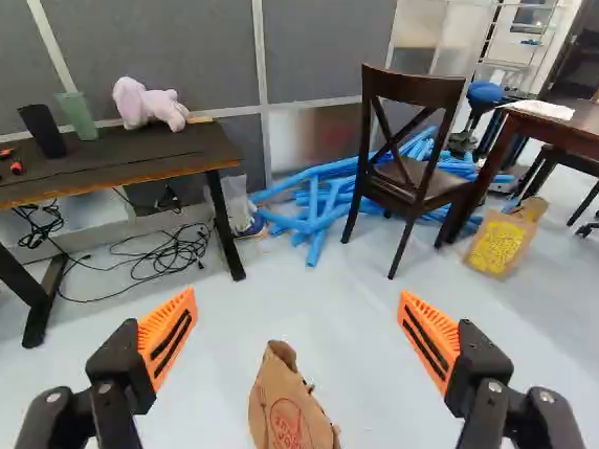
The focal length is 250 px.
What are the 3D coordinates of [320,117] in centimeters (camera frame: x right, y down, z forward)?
(14.2, -68.8, 168.1)

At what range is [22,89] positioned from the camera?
3.481 ft

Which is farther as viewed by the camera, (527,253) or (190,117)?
(527,253)

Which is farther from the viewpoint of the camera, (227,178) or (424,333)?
(227,178)

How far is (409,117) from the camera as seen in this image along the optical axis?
6.452 feet

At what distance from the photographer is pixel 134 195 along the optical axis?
1.435 m

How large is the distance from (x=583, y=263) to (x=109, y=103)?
106.82 inches

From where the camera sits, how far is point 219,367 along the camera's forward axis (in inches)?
36.53

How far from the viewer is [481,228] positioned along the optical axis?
1.311 m

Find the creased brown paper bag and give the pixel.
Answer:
(291, 422)

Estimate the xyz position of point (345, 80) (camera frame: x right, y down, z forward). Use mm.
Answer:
(286, -895, 1625)

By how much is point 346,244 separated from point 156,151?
1.077 m

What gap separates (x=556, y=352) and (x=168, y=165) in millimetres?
1714

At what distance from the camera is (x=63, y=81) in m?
1.108

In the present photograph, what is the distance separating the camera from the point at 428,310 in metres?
0.144

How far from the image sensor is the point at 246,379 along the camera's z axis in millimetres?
897

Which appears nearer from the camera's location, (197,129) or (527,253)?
(197,129)

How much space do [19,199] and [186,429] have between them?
0.868 m
